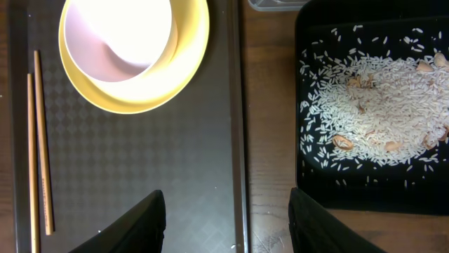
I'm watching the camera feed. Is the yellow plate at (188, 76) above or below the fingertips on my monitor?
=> In the frame, the yellow plate at (188, 76) is above the fingertips.
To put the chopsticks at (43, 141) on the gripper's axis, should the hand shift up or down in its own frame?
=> In the gripper's own frame, the vertical direction toward the chopsticks at (43, 141) is down.
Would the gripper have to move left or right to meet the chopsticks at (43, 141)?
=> I'd say left.
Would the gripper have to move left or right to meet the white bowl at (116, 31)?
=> I'd say left.
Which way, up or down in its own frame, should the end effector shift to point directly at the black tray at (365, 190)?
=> Move down.
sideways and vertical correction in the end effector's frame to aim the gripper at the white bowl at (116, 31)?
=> The alignment correction needed for the white bowl at (116, 31) in the end effector's frame is 13.1 cm to the left and 6.0 cm up.
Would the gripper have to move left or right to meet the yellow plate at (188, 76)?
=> I'd say left.
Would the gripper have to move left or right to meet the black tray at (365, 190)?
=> I'd say right.
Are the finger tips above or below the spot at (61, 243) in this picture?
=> The finger tips appear above the spot at (61, 243) in the picture.
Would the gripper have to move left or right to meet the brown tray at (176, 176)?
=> I'd say left.
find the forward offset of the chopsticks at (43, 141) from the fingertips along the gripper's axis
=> 18.6 cm.
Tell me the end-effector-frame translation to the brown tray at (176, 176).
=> Move 5.4 cm to the left, 9.2 cm down and 14.2 cm forward.
